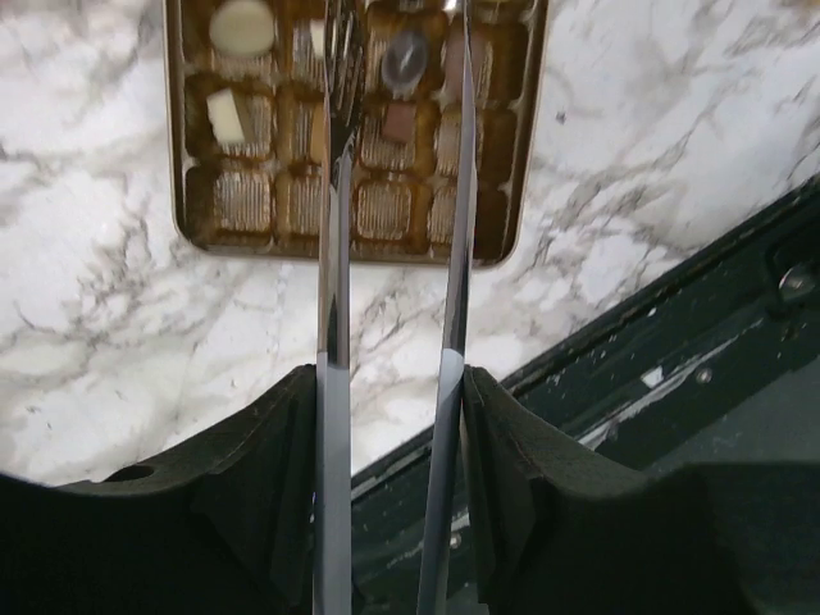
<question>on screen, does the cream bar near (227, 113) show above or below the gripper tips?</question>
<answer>above</answer>
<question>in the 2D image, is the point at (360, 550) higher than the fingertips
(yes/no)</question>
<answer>no</answer>
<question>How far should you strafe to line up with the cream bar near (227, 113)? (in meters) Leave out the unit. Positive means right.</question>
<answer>-0.093</answer>
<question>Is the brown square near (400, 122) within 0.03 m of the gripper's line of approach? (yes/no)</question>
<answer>yes</answer>
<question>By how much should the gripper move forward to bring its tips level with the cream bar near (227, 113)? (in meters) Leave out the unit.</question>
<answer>0.171</answer>
